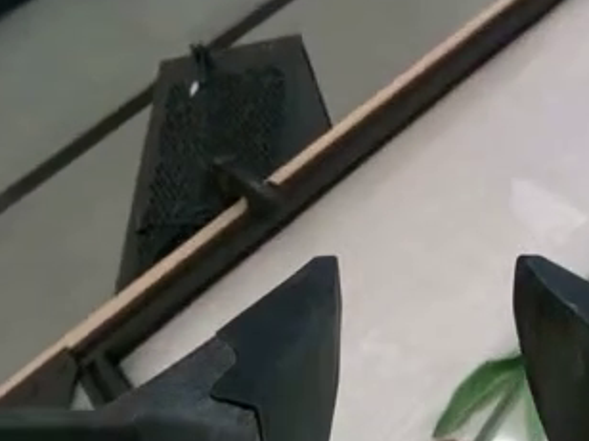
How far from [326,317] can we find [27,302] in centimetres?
163.7

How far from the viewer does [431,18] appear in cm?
174.9

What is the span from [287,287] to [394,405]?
285 mm

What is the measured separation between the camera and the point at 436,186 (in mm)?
428

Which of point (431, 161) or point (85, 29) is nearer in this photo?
point (431, 161)

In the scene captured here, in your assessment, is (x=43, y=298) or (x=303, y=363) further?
(x=43, y=298)

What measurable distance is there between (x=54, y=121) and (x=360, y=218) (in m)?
1.739

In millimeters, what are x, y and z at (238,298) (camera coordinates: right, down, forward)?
(-36, 52, 424)

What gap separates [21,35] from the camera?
2293 millimetres

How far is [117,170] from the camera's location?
1.762 meters

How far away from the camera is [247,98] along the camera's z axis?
92.8cm

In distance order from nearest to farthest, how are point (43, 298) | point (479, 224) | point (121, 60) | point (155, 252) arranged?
point (479, 224), point (155, 252), point (43, 298), point (121, 60)

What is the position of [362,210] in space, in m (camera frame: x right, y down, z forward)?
(0.049, -0.007, 0.434)

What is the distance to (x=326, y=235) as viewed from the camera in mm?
432

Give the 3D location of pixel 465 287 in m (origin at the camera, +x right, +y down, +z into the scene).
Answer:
(0.108, 0.042, 0.381)

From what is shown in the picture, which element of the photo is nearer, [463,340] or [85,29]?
[463,340]

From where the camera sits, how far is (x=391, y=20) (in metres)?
1.793

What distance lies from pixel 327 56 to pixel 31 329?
41.09 inches

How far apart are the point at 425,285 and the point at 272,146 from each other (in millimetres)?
504

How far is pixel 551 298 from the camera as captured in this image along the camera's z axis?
0.085 m

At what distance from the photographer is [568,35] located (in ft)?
1.545

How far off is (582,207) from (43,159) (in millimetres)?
1751

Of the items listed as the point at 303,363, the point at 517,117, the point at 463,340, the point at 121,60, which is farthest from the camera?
the point at 121,60
